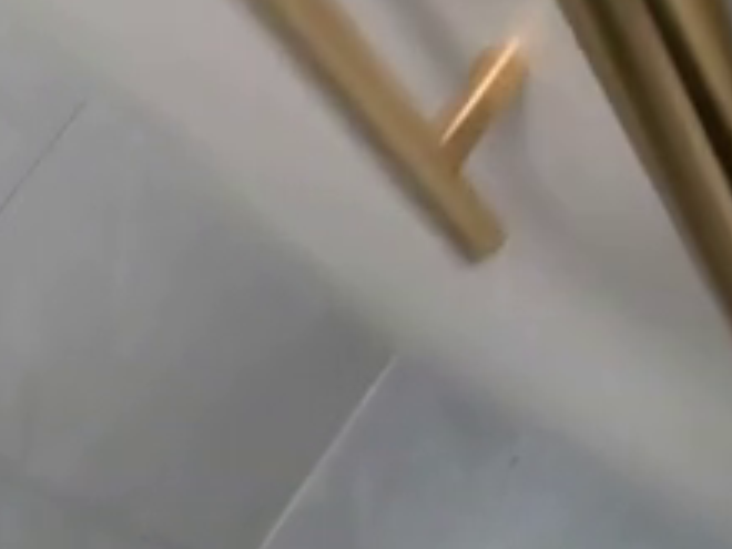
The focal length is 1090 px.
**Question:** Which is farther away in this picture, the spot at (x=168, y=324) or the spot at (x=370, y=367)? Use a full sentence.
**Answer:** When the spot at (x=168, y=324) and the spot at (x=370, y=367) are compared by camera distance, the farther is the spot at (x=370, y=367).

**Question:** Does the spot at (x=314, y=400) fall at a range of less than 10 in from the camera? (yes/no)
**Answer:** no

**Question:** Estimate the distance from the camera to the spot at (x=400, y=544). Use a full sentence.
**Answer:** In this image, the depth of the spot at (x=400, y=544) is roughly 32.3 in.

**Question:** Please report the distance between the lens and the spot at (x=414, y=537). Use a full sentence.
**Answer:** In this image, the depth of the spot at (x=414, y=537) is roughly 32.1 in.

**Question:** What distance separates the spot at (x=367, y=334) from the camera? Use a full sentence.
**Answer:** The estimated depth of the spot at (x=367, y=334) from the camera is 33.6 in.

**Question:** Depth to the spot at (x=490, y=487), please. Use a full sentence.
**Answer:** From the viewpoint of this photo, the spot at (x=490, y=487) is 31.8 in away.

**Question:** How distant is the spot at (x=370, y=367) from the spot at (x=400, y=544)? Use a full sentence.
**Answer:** The real-world distance between the spot at (x=400, y=544) and the spot at (x=370, y=367) is approximately 5.3 in.

